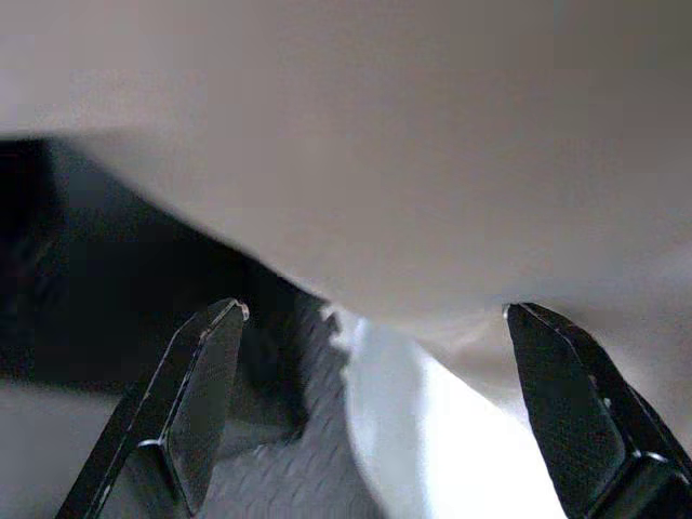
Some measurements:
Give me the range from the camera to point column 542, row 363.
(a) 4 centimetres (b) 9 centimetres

(b)

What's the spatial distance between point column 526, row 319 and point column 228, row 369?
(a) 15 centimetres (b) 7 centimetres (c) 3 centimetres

(b)

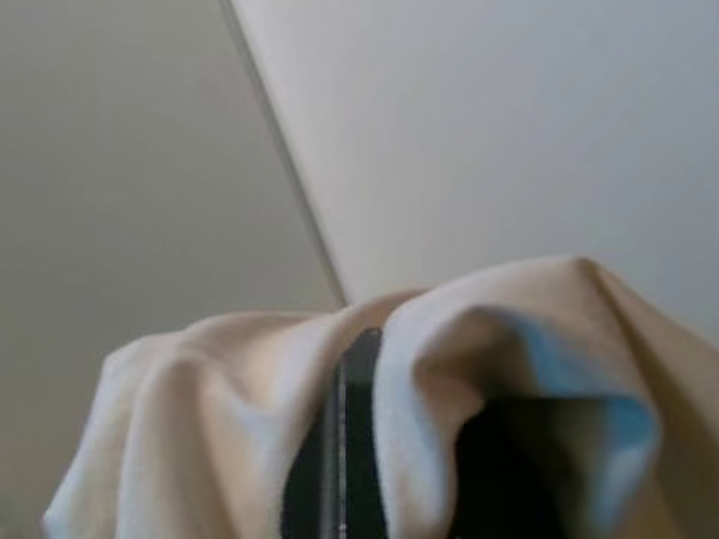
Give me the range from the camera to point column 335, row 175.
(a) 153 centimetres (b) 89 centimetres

(b)

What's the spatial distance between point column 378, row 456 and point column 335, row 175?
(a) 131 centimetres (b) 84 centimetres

(b)

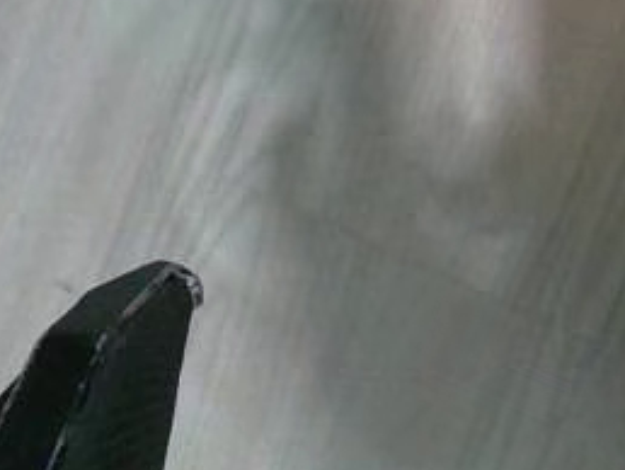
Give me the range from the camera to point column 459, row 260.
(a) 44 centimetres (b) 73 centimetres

(a)

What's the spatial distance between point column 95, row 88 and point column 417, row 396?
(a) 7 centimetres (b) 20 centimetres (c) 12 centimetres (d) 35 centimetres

(b)

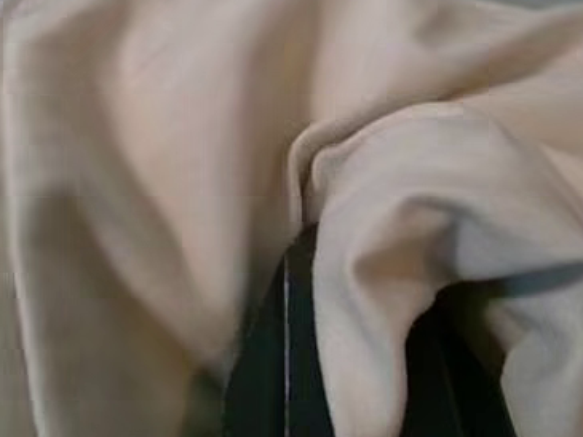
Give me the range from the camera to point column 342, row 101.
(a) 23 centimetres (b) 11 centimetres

(b)

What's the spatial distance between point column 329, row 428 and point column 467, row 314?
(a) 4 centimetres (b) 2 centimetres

(b)

